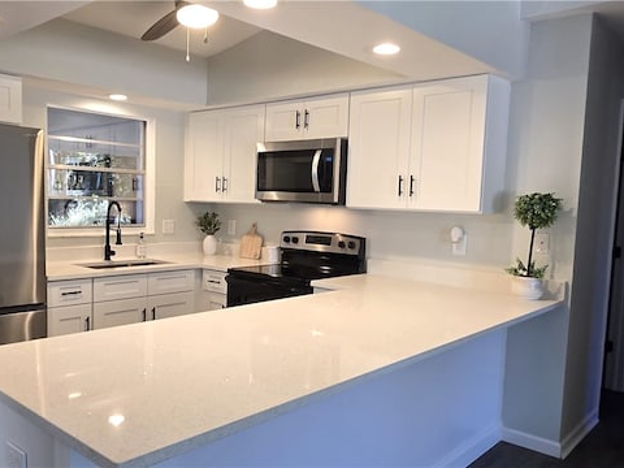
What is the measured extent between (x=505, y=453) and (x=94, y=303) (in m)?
2.59

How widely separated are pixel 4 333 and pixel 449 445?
2.40 m

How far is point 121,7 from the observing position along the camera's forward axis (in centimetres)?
316

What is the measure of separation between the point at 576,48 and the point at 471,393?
1866 mm

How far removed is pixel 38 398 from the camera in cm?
120

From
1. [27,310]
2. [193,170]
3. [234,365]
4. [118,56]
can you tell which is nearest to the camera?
[234,365]

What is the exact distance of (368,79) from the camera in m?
3.18

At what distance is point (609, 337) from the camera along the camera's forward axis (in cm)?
405

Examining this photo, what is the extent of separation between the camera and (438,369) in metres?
2.55

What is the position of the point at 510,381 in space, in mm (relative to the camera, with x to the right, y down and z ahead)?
(1122, 839, 3111)

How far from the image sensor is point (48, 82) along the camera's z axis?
10.8 ft

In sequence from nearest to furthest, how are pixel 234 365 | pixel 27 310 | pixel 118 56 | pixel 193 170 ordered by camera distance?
pixel 234 365 < pixel 27 310 < pixel 118 56 < pixel 193 170

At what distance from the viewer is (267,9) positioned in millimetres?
1822

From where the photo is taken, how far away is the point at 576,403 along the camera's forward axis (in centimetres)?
316

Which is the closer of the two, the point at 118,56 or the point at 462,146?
the point at 462,146

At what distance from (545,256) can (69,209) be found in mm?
3175

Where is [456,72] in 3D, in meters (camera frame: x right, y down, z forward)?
(0.74, -0.83, 2.81)

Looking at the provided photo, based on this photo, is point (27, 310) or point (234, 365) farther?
point (27, 310)

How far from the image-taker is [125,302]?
3532 mm

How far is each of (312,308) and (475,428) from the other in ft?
4.08

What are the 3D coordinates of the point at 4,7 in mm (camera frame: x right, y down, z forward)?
(-1105, -816, 1852)

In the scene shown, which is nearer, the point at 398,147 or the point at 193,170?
the point at 398,147

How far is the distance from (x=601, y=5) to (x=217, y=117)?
2.63 meters
